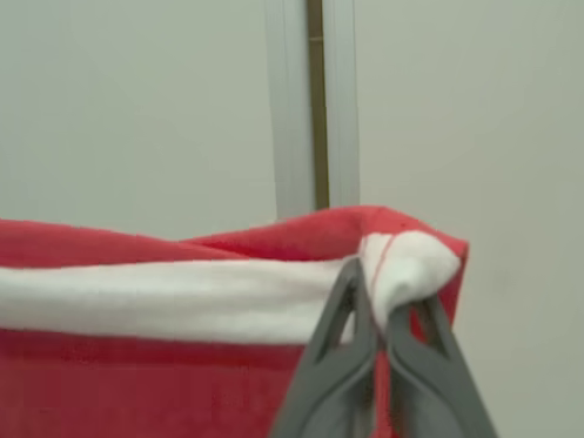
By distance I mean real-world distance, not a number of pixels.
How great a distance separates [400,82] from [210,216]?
228 mm

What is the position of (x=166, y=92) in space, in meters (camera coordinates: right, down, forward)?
(-0.124, -0.127, 0.605)

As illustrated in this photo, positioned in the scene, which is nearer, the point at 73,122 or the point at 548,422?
the point at 548,422

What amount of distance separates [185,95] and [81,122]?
0.12 m

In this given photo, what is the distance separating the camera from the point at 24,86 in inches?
26.01

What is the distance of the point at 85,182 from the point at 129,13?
0.594 ft

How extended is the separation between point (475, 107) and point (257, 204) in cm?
22.6

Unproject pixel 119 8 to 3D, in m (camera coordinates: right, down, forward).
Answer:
(-0.174, -0.214, 0.617)

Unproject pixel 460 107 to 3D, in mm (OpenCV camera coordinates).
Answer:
(151, -100, 509)

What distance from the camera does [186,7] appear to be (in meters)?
0.59

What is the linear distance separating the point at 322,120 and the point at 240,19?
0.13 metres

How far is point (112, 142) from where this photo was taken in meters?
0.63

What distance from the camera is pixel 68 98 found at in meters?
0.64

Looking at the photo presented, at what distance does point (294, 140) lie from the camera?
1.847ft

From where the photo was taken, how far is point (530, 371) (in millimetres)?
501

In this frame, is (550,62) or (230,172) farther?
(230,172)

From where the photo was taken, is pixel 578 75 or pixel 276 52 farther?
pixel 276 52

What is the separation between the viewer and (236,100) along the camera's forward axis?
580 mm

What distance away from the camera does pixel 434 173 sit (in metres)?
0.52

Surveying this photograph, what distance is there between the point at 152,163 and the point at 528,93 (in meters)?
0.37

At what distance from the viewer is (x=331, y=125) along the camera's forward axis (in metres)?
0.55
